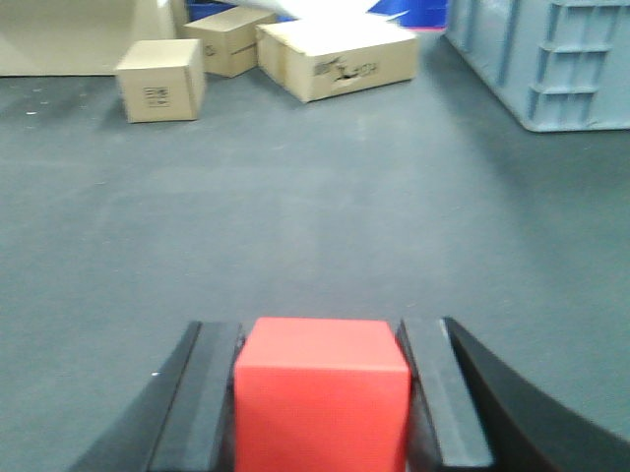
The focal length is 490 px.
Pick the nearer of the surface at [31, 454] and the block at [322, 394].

The block at [322, 394]

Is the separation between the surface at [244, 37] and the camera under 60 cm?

No

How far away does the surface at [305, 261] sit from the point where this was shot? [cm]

53.7 cm

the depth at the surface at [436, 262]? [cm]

52.9 cm

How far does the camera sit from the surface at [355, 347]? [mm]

99 mm

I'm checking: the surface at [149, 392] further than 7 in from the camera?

No

